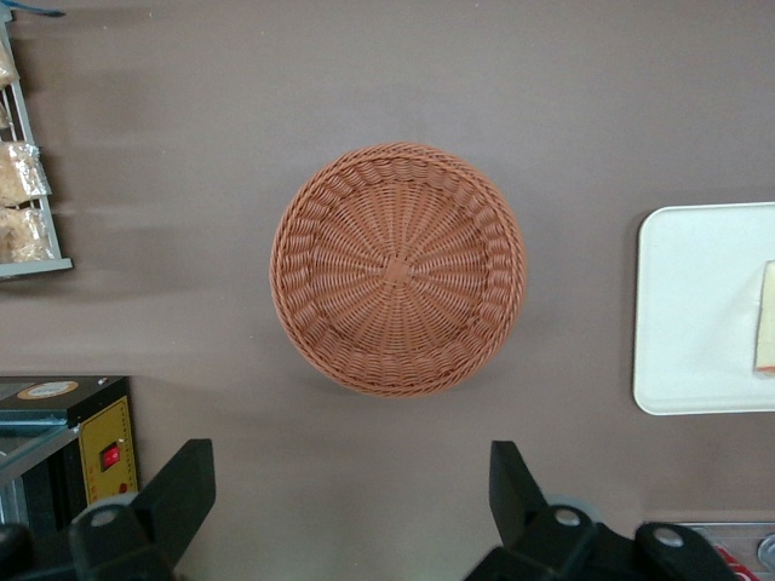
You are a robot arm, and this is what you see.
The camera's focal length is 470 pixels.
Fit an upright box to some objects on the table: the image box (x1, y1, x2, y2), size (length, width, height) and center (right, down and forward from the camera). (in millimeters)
1. round wicker basket: [270, 143, 526, 397]; [281, 280, 59]; [11, -22, 560] mm

